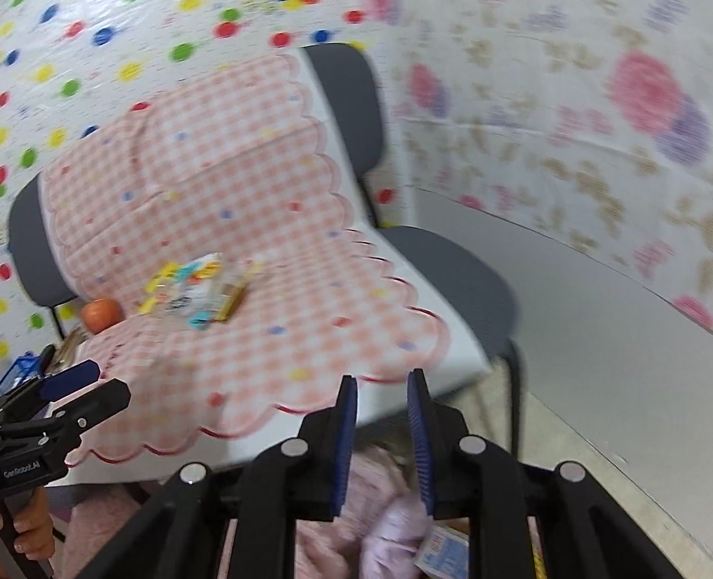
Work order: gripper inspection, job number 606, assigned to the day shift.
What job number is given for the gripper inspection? Job number 606
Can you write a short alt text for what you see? A robot gripper faces a cloth-draped pair of grey chairs holding a round reddish-orange item and a small pile of colourful packets.
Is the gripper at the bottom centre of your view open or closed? The gripper is open, with a gap between its two fingers.
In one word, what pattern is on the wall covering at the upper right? Floral
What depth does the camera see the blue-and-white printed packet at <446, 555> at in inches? 12.2
